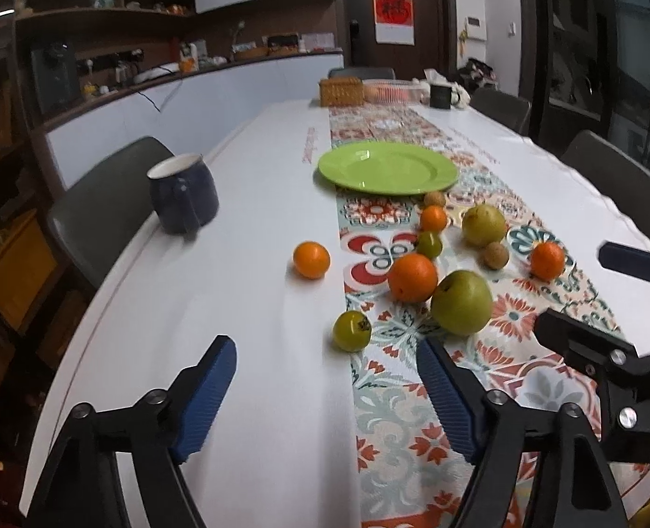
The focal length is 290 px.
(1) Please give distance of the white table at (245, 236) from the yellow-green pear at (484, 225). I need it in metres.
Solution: 0.264
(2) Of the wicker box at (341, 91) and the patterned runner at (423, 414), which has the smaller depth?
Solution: patterned runner
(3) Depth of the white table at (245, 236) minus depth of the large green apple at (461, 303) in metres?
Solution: 0.148
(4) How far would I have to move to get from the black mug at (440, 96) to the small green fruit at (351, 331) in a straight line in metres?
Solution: 1.019
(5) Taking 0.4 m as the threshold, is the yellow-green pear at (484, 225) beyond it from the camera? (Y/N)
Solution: N
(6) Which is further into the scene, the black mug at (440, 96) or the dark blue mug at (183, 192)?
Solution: black mug
